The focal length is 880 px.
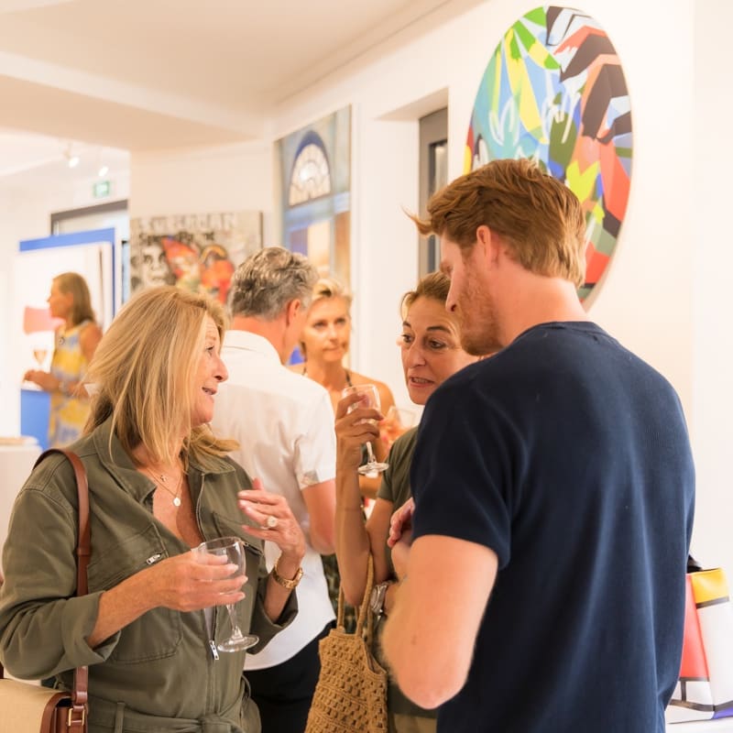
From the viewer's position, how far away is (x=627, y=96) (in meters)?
2.52

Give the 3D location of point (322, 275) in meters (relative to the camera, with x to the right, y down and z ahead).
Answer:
(-0.23, -0.47, 4.59)

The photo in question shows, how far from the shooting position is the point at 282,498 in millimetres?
1835

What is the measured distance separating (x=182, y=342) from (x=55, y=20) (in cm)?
303

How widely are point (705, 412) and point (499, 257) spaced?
4.09ft

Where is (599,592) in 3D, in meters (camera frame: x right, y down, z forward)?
(0.31, 0.30, 1.16)

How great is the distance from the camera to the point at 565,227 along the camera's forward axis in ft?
4.18

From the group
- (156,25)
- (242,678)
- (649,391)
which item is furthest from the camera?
(156,25)

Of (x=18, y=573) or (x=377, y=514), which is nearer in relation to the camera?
(x=18, y=573)

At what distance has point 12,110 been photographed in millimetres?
5293

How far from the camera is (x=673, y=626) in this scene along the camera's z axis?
51.4 inches

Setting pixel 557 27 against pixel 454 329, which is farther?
pixel 557 27

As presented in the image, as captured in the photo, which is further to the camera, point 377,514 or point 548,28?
point 548,28

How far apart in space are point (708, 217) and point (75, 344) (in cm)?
494

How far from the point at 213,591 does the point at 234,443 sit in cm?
58

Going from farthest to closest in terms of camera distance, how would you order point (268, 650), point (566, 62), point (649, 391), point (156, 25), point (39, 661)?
1. point (156, 25)
2. point (566, 62)
3. point (268, 650)
4. point (39, 661)
5. point (649, 391)

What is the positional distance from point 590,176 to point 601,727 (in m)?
1.88

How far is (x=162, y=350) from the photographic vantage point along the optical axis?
71.1 inches

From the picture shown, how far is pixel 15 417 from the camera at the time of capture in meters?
11.1

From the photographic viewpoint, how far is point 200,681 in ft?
5.48

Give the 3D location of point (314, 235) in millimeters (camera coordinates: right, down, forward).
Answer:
(-290, -735, 4934)

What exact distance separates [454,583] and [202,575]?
0.58 m

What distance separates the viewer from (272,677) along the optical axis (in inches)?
89.9
